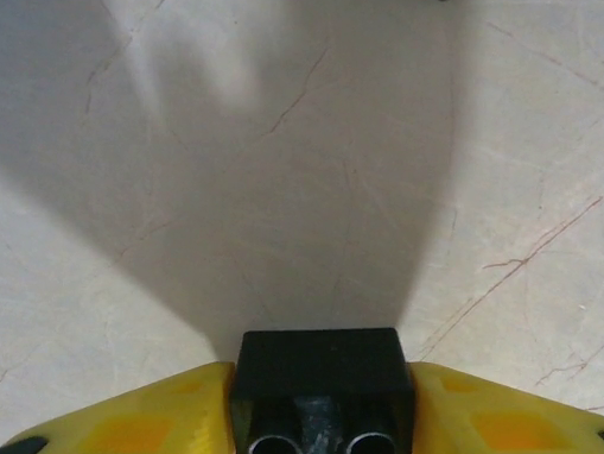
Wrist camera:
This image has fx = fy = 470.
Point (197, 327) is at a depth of 3.8in.
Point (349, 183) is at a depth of 3.3in.
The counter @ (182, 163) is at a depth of 3.3in.
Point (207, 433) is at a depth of 2.8in.
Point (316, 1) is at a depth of 2.9in.
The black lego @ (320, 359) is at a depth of 3.4in.
